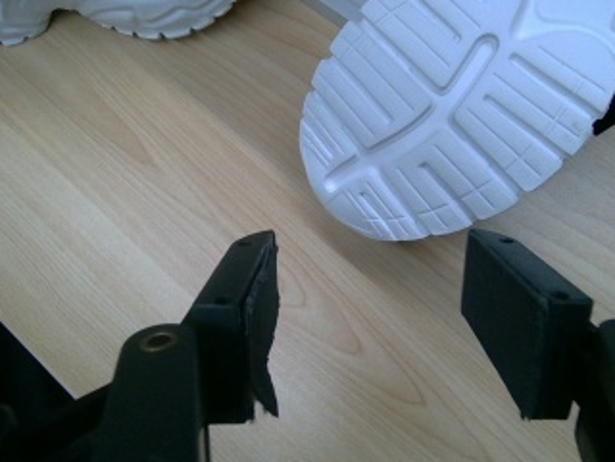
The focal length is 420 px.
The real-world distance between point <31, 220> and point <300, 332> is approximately 169mm.
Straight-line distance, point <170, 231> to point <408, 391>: 151mm.
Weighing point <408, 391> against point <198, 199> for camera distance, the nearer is point <408, 391>.
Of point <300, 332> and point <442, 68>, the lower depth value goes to point <442, 68>.
